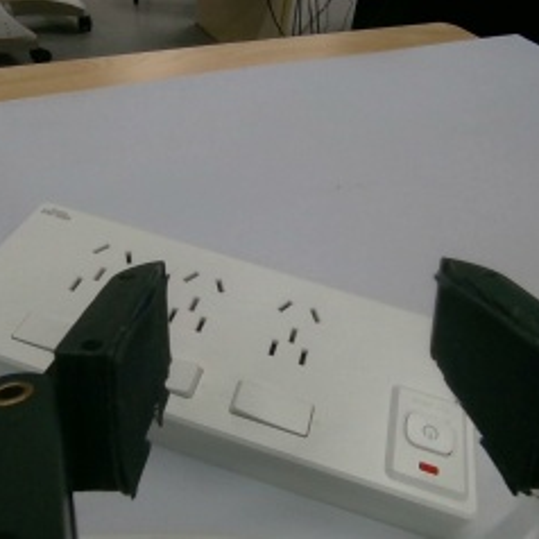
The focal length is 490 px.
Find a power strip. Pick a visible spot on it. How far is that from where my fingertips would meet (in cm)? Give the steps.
Where the fingertips would meet: pixel (291, 300), depth ≈ 11.4 cm
Power strip: pixel (313, 406), depth ≈ 18.3 cm
Forward = object depth - fingertip depth = 18.3 - 11.4 = 6.9 cm
Right of the fingertips ≈ 1.4 cm
Down from the fingertips ≈ 4.4 cm
Distance = sqrt(forward^2 + right^2 + down^2) = sqrt(6.9^2 + 1.4^2 + 4.4^2) = 8.3 cm
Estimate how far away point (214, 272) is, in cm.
22.5
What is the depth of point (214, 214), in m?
0.29
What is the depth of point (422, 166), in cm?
36.0
